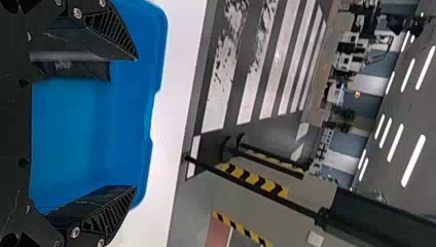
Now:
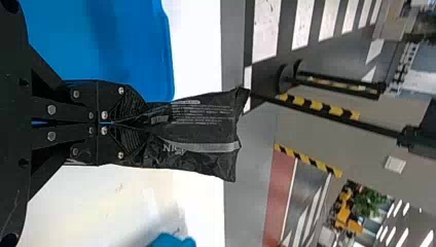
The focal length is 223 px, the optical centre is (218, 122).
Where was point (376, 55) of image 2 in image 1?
[304, 134]
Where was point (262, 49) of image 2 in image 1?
[211, 122]
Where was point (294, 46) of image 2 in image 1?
[239, 122]
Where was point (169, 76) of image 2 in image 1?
[141, 183]
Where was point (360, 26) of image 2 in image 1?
[291, 111]
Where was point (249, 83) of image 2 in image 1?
[196, 151]
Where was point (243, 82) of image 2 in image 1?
[190, 150]
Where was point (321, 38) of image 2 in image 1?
[261, 117]
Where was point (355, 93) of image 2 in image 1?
[284, 170]
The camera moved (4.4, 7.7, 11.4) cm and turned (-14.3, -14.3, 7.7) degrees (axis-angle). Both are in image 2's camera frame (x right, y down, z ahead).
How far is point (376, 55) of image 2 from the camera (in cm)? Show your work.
In image 1: (304, 134)
Lens distortion: small
Corrected for the turn = (304, 134) rotated by (14.3, 14.3, -7.7) degrees = (377, 57)
Disparity in y = 57 − 55 = 2 px, too small to triangulate
Depth ≈ 643.8 cm
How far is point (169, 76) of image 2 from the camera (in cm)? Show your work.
In image 1: (141, 183)
Lens distortion: small
Corrected for the turn = (141, 183) rotated by (14.3, 14.3, -7.7) degrees = (206, 130)
Disparity in y = 130 − 76 = 54 px
Pixels from centre = 130 − 122 = 8 px
Depth = (focal length × move down − pixels from centre × move ahead) / disparity = (223 × 7.7 − 8 × 11.4) / 54 = (1717.1 − 91.2) / 54 = 1625.9 / 54 = 30.1 cm
